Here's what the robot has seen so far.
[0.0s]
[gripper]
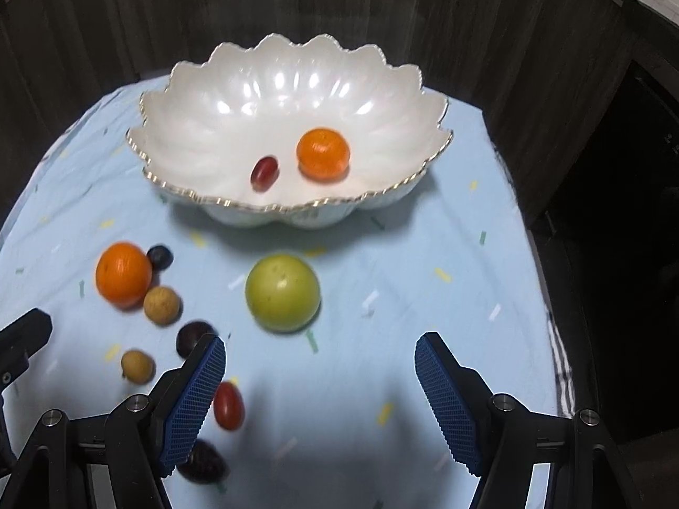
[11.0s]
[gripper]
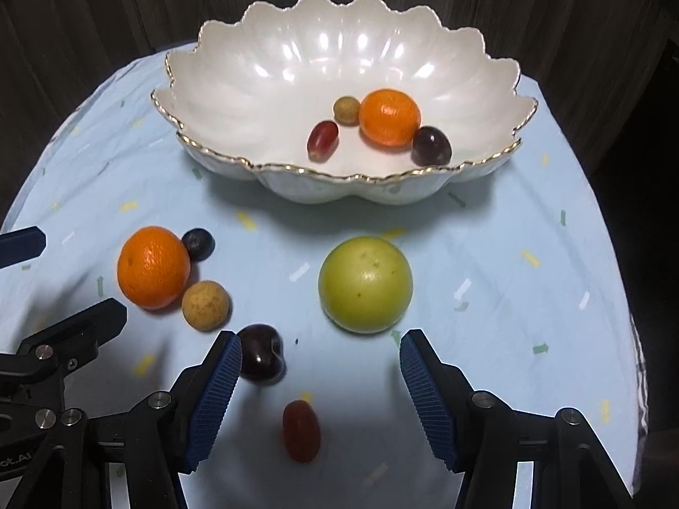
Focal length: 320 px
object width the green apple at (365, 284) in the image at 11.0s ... 1.8 inches
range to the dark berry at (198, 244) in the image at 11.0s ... 7.5 inches
